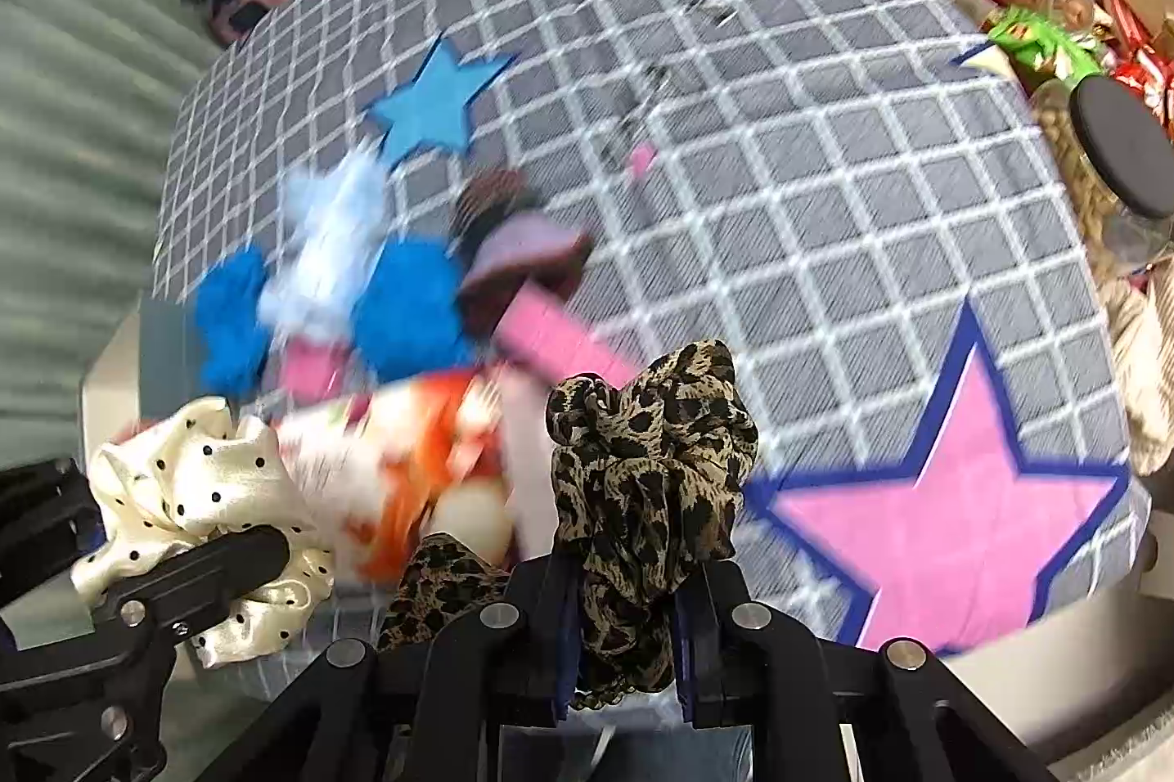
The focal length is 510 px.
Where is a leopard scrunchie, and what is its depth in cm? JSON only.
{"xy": [651, 459], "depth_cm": 9.3}
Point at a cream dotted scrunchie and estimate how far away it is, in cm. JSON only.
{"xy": [196, 478], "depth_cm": 7.9}
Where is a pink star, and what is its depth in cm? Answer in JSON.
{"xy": [951, 544], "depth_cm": 20.5}
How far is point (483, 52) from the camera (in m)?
0.293
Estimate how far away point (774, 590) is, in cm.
22.0
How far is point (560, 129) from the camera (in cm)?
27.3
